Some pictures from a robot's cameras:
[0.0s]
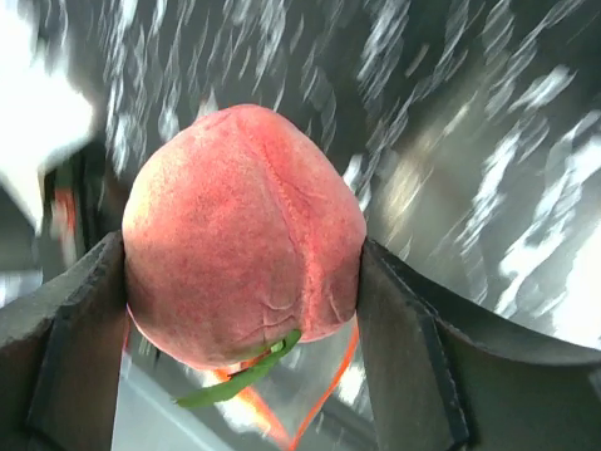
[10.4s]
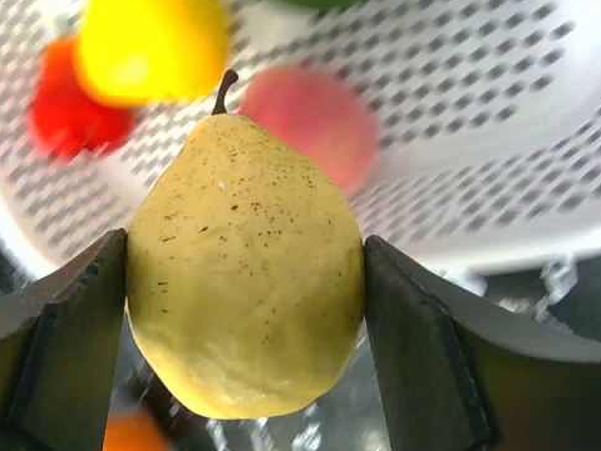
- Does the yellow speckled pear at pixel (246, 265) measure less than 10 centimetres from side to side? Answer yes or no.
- yes
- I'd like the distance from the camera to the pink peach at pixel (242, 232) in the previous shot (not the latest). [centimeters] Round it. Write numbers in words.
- twelve centimetres
